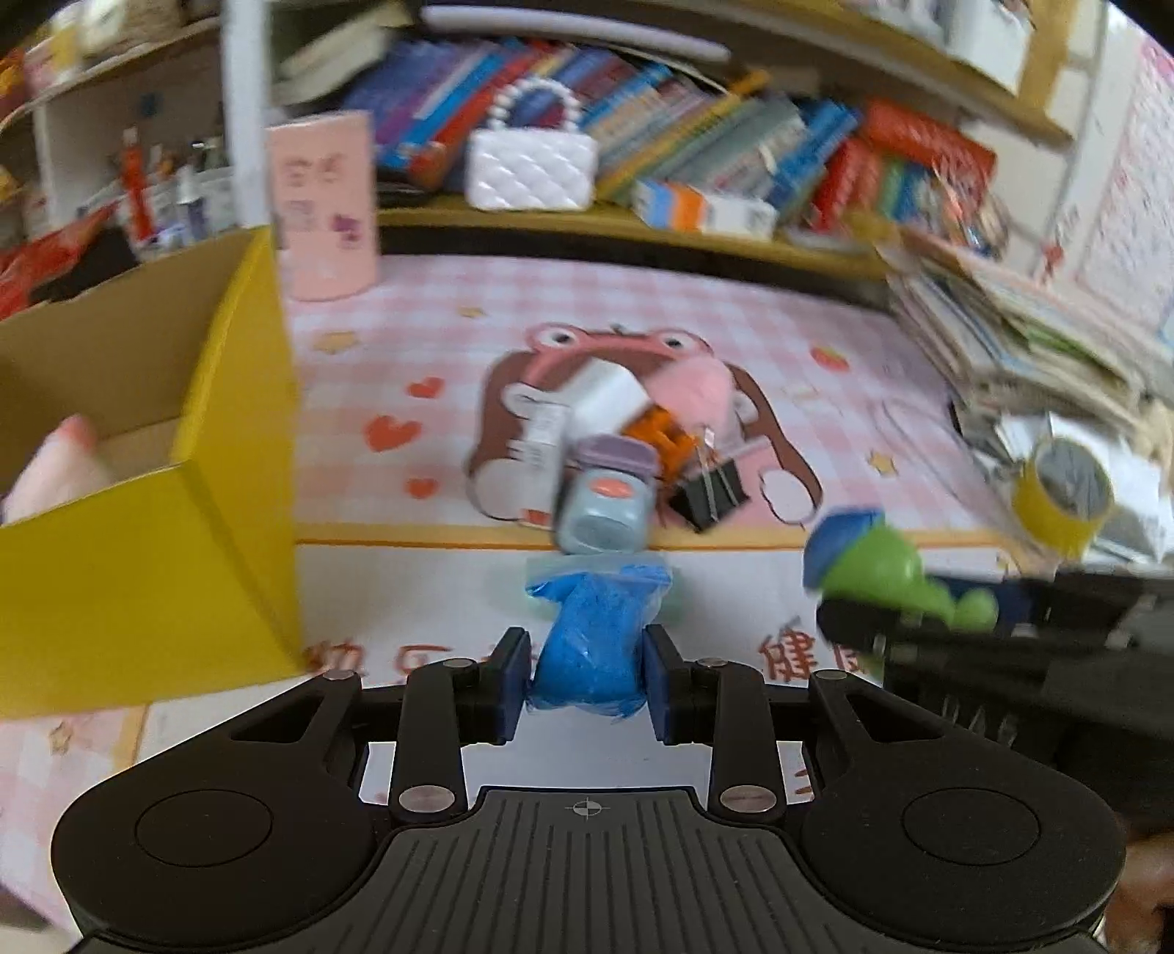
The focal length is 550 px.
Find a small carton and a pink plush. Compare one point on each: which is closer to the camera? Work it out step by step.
Small carton: pixel (544, 439), depth ≈ 22.8 cm
Pink plush: pixel (695, 389), depth ≈ 26.8 cm
Comparison: 22.8 < 26.8
Closer: small carton
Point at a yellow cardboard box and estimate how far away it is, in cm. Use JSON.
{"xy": [152, 588], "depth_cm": 13.0}
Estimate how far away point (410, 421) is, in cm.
31.0
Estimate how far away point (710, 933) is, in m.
0.039
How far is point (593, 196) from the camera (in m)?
0.524
